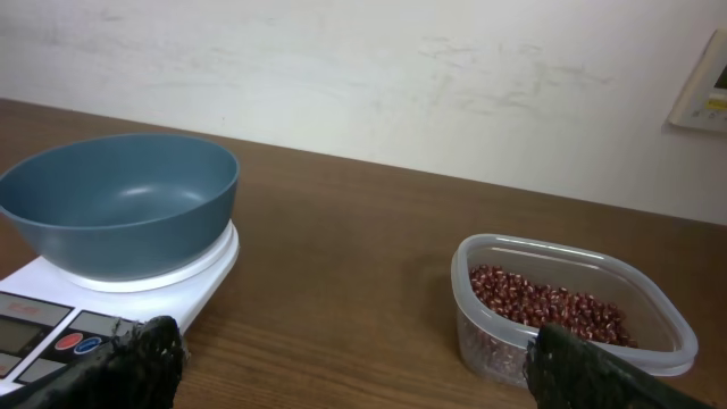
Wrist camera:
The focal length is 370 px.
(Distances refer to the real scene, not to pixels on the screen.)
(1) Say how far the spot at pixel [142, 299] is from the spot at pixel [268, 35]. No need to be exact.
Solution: 44 cm.
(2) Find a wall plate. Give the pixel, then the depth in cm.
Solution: [709, 78], 49 cm
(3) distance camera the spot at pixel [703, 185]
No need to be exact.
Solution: 56 cm.
